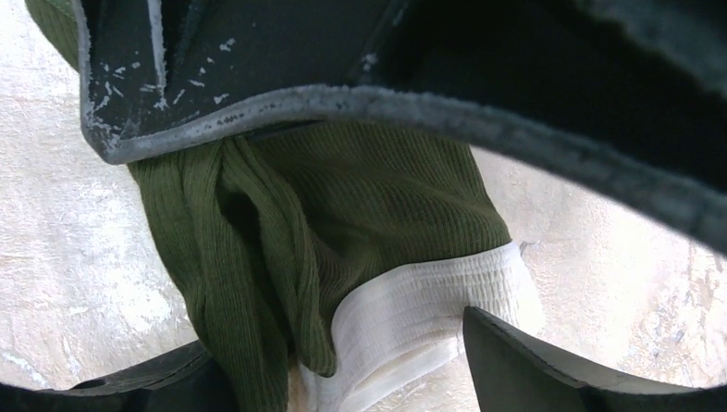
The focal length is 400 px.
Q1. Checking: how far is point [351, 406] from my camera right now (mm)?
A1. 144 millimetres

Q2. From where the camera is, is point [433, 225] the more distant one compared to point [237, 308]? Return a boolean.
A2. true

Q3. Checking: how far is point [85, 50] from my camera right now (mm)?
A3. 82 millimetres

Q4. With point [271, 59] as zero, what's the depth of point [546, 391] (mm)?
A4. 21 millimetres

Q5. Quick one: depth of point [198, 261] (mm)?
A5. 95 millimetres

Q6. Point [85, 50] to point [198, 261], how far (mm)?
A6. 49 millimetres

